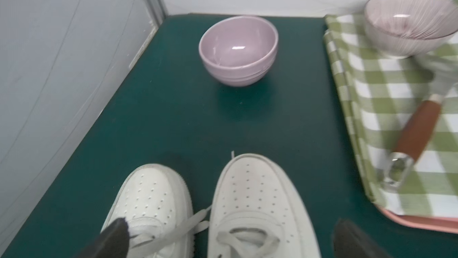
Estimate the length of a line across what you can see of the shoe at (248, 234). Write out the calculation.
Real span ≈ 8.3 cm
Edge pixels: (208, 234), (315, 234)
Span in the image = 315 − 208 = 107 px
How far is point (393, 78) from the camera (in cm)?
30.7
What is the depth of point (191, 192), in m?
0.266
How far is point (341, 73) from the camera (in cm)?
30.8
